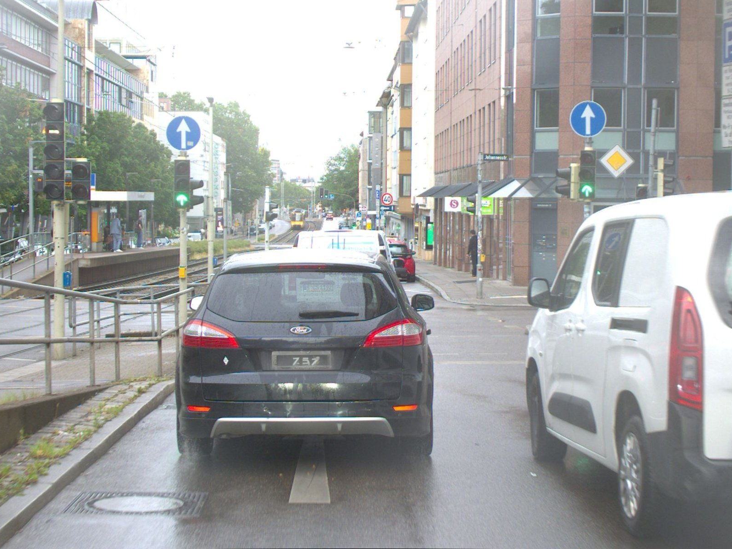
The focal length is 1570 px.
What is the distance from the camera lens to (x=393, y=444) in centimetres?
1005

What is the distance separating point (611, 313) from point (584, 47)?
37222mm

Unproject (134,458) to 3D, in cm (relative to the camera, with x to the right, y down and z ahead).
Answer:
(-164, 129, 1107)

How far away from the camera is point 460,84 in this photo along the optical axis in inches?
3022

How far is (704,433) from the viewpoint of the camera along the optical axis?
7.46m

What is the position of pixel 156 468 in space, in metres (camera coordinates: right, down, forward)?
(-1.37, 1.26, 10.24)

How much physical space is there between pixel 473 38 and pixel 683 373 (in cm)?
6147

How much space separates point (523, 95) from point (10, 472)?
41583 millimetres

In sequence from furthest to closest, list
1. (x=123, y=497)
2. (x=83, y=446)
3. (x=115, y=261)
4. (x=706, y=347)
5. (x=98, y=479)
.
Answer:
(x=115, y=261), (x=83, y=446), (x=98, y=479), (x=123, y=497), (x=706, y=347)

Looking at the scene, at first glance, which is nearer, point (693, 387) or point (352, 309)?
point (693, 387)

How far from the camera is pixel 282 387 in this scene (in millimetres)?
9983

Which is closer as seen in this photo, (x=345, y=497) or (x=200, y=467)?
(x=345, y=497)

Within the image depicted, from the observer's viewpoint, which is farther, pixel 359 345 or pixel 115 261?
pixel 115 261

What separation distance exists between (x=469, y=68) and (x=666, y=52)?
2652 cm

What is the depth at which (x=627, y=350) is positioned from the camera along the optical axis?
8.51m

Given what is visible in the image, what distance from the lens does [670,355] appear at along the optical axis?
303 inches

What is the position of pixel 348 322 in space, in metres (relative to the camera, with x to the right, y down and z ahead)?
(-0.11, 0.30, 9.96)

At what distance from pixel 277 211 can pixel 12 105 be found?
39231mm

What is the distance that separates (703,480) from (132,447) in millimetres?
5329

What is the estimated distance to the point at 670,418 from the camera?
7669 mm

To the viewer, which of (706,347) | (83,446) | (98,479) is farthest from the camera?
(83,446)

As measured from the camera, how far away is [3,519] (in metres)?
8.11

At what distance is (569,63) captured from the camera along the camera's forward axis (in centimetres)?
4599
